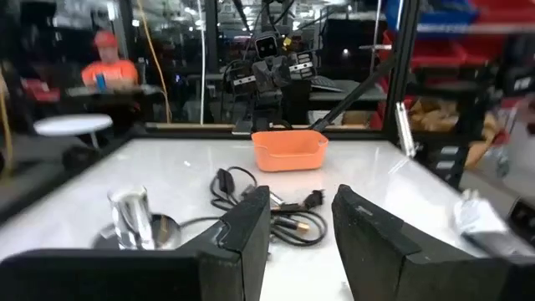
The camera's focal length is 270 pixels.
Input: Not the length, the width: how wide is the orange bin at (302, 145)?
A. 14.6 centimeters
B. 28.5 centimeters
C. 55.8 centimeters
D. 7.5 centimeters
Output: A
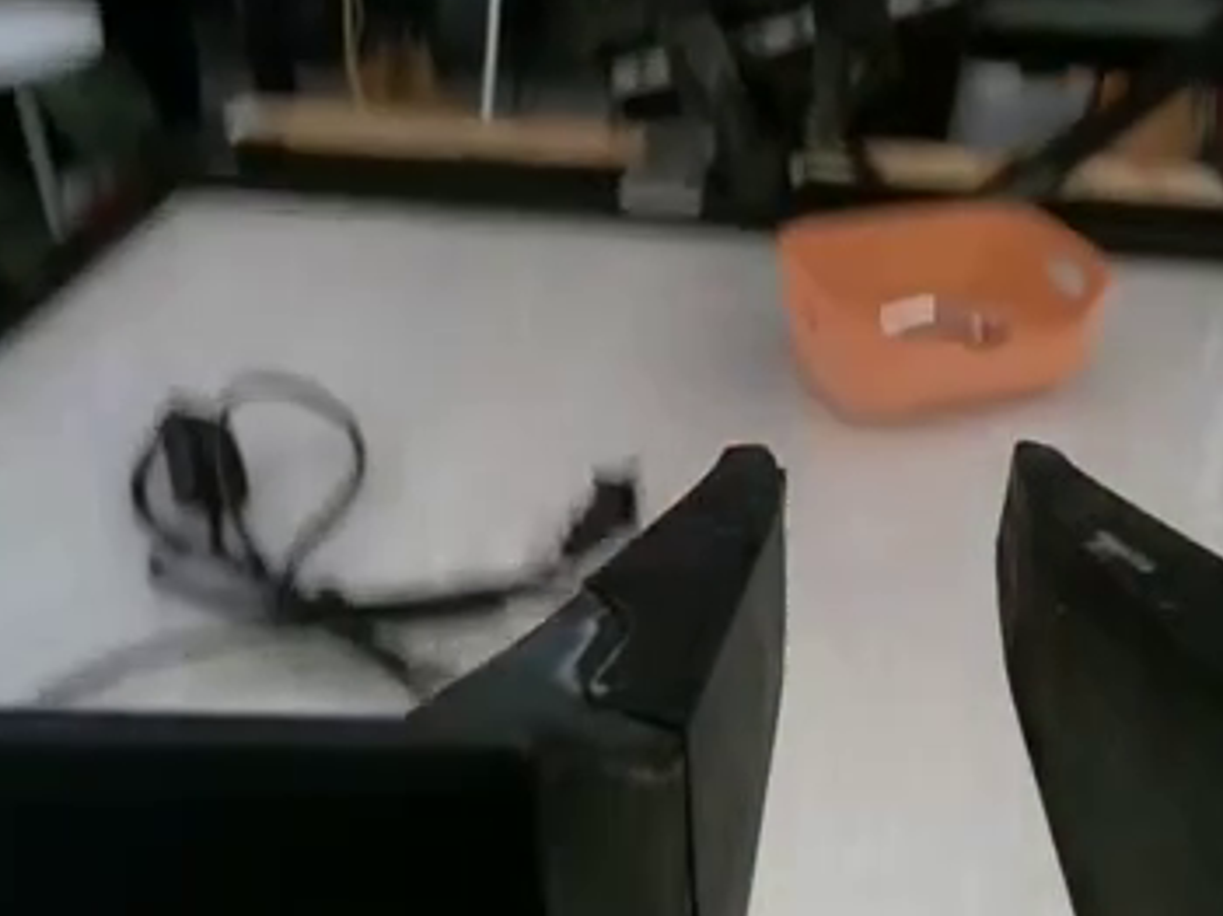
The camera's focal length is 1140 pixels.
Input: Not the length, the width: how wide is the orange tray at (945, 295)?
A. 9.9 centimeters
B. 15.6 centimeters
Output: B
